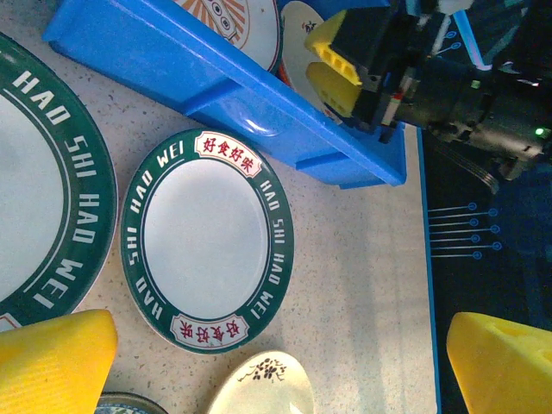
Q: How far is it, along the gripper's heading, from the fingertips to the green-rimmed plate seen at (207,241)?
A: 6.5 inches
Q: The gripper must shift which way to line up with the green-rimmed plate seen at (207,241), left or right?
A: Left
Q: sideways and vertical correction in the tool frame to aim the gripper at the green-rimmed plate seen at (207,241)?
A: 2.4 inches left, then 3.1 inches down
